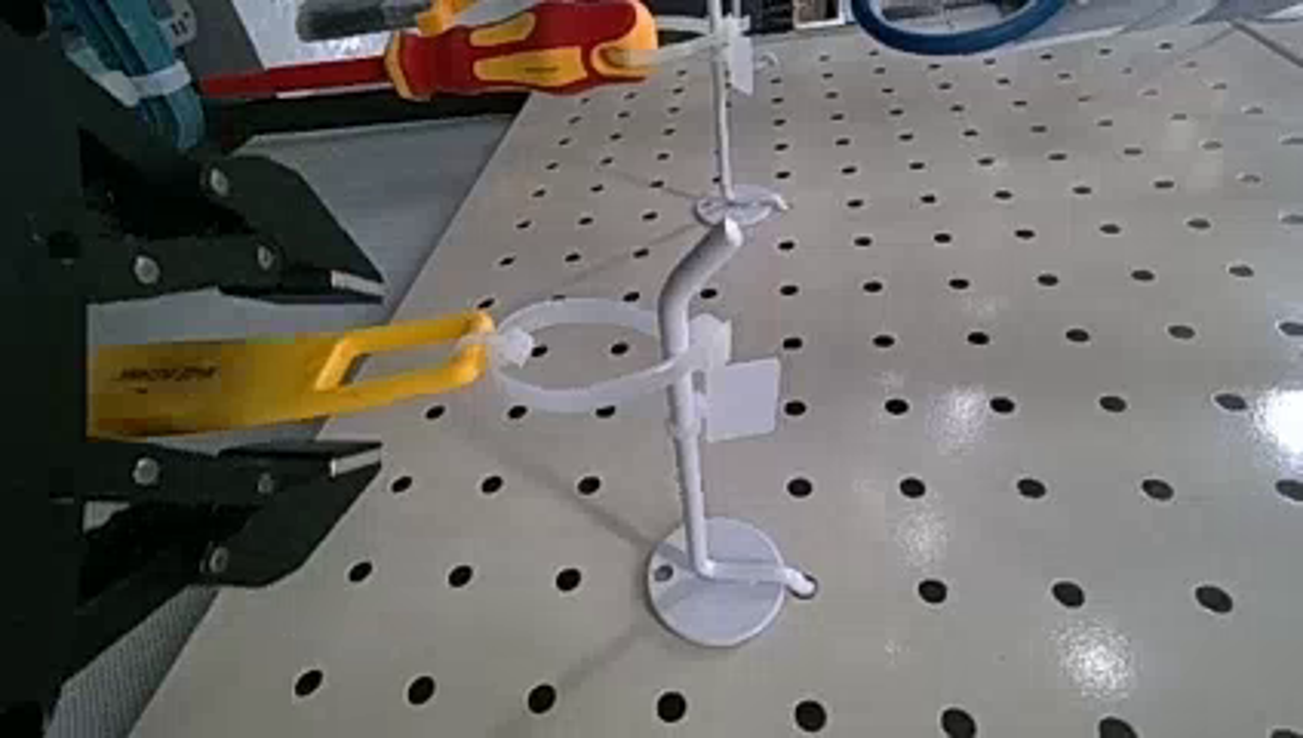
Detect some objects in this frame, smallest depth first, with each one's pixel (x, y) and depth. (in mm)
1. white pegboard: [1034, 318]; 211 mm
2. red yellow screwdriver: [560, 47]; 229 mm

